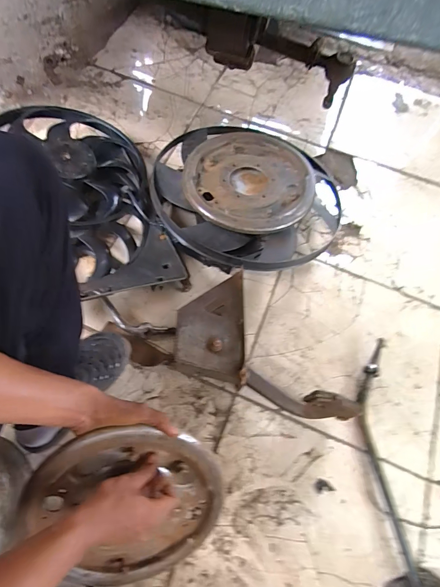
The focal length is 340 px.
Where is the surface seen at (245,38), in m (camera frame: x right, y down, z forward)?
(0.026, -0.344, 0.504)

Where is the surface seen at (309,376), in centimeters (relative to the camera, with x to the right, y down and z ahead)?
(17.8, 18.1, 73.4)

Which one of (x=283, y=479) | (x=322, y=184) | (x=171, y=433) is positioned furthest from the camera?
(x=322, y=184)

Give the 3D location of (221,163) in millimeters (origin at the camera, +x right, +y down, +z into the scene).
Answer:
(-11, -294, 814)

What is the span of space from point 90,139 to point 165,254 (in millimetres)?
362

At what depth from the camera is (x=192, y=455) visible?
0.468 metres

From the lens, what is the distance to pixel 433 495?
0.664 metres

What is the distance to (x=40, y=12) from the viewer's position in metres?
1.065

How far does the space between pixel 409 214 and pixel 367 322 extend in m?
0.330

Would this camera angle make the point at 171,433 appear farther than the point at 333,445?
No

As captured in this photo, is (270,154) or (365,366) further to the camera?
(270,154)

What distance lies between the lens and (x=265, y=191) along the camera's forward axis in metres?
0.791

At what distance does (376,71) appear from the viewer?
1.155m

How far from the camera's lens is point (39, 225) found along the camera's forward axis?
0.364 metres

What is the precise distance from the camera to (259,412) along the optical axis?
0.682 meters

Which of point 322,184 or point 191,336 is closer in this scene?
point 191,336

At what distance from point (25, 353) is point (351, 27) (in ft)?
1.731

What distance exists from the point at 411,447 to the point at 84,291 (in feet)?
2.333

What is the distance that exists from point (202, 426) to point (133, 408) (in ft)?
0.848

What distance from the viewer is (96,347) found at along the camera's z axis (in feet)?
2.048

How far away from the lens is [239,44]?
523mm

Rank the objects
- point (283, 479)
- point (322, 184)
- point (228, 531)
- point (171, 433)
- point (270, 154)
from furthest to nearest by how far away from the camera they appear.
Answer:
point (322, 184) → point (270, 154) → point (283, 479) → point (228, 531) → point (171, 433)

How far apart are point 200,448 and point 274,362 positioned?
1.013ft
